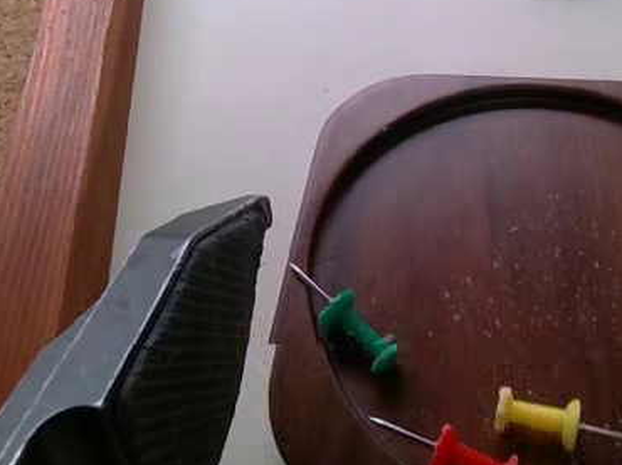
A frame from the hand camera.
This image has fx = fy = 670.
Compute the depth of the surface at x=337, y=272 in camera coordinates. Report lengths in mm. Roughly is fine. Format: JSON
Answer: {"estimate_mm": 144}
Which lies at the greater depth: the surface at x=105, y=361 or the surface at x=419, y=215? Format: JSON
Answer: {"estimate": "surface at x=419, y=215"}
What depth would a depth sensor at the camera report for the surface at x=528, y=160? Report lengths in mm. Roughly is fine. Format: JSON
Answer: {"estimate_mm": 150}
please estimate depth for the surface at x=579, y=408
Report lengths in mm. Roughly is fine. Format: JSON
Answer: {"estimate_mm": 121}
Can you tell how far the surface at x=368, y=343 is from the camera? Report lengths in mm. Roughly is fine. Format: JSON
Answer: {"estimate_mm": 132}
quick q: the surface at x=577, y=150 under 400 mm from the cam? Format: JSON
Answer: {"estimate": true}
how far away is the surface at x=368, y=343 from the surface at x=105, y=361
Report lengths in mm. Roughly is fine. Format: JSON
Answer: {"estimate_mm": 75}
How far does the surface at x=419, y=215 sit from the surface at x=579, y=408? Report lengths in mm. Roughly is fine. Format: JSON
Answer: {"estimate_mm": 52}
